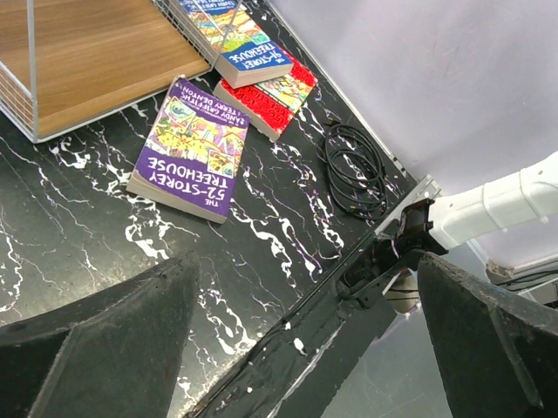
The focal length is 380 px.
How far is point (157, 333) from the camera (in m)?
0.11
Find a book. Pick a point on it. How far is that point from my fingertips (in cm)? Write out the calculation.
Where the fingertips would meet: at (308, 257), depth ≈ 14.9 cm
Book: at (183, 176), depth ≈ 50.2 cm
Forward = object depth - fingertip depth = 50.2 - 14.9 = 35.3 cm
Right of the fingertips ≈ -17.2 cm
Down from the fingertips ≈ -6.6 cm
Distance = √(forward² + right² + down²) = √(35.3² + (-17.2)² + (-6.6)²) = 39.8 cm
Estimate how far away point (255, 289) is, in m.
0.52
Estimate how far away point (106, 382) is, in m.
0.08
